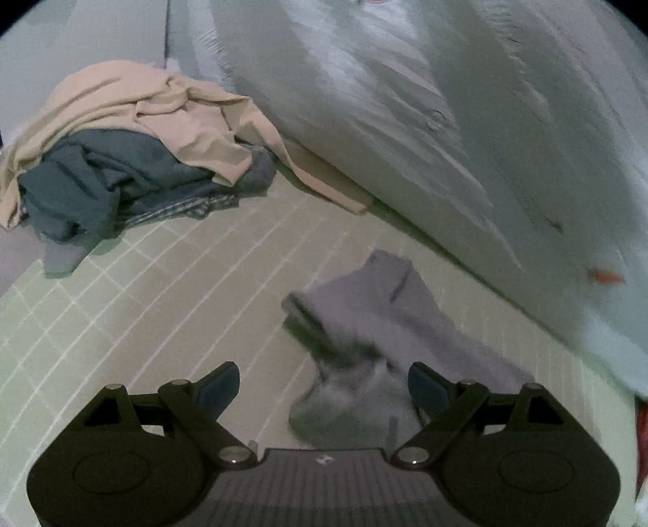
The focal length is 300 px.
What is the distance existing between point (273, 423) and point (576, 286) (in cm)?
45.0

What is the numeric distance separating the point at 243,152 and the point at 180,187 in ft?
0.315

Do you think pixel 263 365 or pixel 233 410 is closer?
pixel 233 410

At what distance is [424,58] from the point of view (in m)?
0.255

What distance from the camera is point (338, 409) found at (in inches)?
8.55

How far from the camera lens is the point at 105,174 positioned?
25.8cm

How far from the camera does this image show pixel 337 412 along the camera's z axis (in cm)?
21.7

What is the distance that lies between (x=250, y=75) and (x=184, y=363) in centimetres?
44.9

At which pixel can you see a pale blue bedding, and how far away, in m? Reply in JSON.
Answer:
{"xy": [445, 122], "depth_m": 0.298}

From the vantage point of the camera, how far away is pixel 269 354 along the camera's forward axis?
10.70 inches

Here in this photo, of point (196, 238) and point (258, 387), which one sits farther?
point (196, 238)

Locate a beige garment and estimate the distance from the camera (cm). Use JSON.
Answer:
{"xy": [134, 101], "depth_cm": 27.4}

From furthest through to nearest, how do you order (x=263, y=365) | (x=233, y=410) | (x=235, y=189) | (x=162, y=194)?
(x=235, y=189)
(x=162, y=194)
(x=263, y=365)
(x=233, y=410)

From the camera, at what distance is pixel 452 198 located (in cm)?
36.2

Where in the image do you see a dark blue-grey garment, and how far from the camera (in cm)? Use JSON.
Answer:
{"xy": [114, 174], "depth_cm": 26.4}

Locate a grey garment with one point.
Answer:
[376,324]

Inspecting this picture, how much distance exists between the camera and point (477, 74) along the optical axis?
23.4cm

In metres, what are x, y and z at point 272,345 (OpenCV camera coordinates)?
(-0.047, 0.047, 0.278)

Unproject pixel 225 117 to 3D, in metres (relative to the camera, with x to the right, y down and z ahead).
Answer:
(-0.157, -0.288, 0.411)

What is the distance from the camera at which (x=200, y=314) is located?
0.274 m

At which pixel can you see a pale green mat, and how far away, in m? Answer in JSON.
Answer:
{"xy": [162, 284], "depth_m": 0.280}

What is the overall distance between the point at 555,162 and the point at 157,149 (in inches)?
18.45
